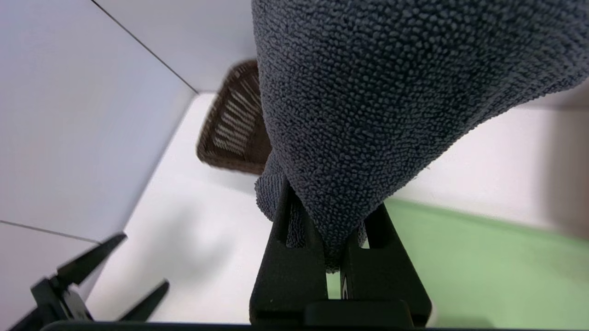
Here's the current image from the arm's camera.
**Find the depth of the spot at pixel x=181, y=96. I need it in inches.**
Estimated at 28.4in.

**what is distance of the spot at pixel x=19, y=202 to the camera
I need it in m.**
Approximately 0.493m.

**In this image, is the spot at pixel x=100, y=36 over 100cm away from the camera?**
no

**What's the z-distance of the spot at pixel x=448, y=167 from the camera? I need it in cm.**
It's 40.3cm away.

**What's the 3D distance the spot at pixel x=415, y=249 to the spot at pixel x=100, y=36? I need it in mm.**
~647mm

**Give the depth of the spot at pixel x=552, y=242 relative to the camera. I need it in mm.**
320mm or so.

